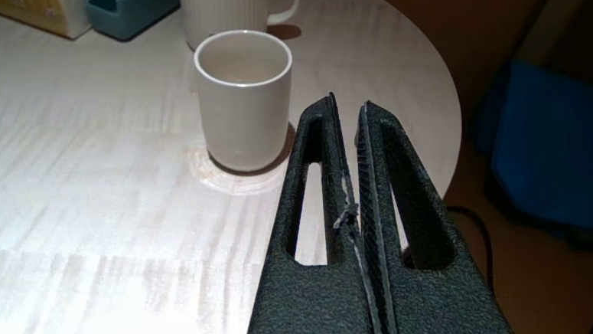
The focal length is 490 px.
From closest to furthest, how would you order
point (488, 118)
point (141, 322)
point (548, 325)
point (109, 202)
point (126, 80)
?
point (141, 322), point (109, 202), point (126, 80), point (548, 325), point (488, 118)

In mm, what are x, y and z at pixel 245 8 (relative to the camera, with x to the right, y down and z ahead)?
(-50, -157, 478)

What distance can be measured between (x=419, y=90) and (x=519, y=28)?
0.410m

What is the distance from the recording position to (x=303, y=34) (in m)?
0.561

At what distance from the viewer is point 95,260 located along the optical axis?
360 millimetres

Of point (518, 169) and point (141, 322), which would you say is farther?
point (518, 169)

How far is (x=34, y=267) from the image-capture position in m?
0.355

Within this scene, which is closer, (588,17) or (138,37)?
(138,37)

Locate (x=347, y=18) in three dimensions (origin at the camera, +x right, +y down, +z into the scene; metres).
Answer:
(0.063, -0.183, 0.588)

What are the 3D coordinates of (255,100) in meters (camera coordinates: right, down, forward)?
(-0.029, -0.047, 0.348)

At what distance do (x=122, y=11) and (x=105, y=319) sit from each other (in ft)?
1.050

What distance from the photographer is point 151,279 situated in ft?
1.158

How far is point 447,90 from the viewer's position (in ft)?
1.625

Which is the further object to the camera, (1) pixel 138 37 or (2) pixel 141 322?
(1) pixel 138 37

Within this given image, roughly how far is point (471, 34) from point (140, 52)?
1.802 feet

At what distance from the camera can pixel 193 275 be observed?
35.5 centimetres

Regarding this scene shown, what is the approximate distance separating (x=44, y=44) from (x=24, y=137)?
14.3cm

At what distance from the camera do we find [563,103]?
73.3 cm

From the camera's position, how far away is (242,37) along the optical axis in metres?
0.381

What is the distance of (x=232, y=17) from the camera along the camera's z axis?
481mm

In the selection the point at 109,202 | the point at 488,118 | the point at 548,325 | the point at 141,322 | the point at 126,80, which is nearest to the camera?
the point at 141,322

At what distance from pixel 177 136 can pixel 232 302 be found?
0.171 metres

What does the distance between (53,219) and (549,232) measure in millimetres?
679
